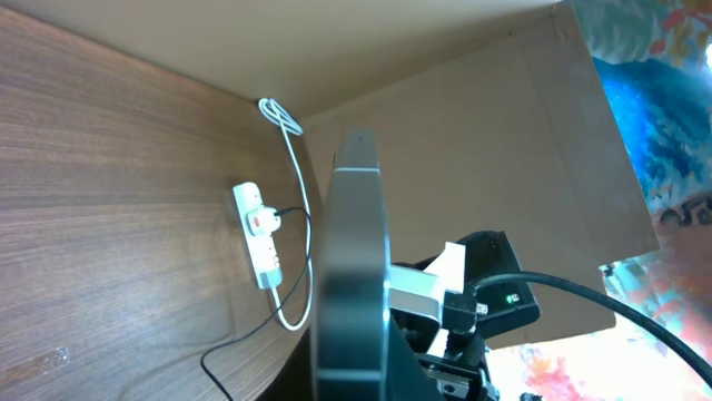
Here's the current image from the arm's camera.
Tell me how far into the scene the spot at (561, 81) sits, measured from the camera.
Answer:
867 millimetres, roughly.
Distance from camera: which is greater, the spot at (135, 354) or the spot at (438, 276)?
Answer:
My answer is the spot at (135, 354).
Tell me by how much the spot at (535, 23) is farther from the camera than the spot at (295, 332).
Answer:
Depth difference is 151 millimetres.
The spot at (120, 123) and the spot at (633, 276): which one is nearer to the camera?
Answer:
Looks like the spot at (120, 123).
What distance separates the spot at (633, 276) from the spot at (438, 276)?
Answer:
roughly 2413 millimetres
